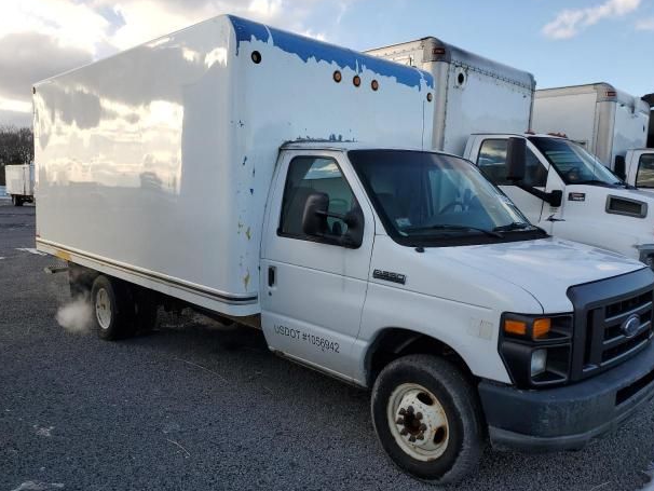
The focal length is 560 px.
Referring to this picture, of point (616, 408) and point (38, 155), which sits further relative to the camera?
point (38, 155)

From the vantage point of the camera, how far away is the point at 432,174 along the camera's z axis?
14.0 ft

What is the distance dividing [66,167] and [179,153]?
9.03 feet

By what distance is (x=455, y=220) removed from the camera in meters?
3.93

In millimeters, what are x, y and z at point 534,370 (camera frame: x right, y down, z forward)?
(1099, 663, 2971)

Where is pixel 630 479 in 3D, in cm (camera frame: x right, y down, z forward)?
(192, 148, 355)

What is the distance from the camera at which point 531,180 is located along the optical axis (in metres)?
6.92

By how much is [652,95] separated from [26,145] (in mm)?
63867

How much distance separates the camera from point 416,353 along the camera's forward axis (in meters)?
3.58

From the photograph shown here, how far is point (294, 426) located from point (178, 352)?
2214 millimetres

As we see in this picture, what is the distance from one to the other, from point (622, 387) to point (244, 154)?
9.66 feet

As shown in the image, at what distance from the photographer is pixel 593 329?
3.08 metres

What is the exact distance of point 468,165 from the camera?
468 cm

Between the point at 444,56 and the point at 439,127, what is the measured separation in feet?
2.87

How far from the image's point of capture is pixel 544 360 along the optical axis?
118 inches

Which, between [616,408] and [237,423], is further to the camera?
[237,423]

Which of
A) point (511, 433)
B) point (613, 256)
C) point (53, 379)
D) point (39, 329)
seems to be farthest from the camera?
point (39, 329)

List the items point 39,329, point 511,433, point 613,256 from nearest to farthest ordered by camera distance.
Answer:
point 511,433
point 613,256
point 39,329

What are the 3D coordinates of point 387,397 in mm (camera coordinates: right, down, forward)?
(387, 966, 3558)

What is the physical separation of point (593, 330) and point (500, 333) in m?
0.55

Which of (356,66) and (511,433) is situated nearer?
(511,433)

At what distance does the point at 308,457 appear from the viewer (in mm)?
3775

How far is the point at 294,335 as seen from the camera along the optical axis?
166 inches
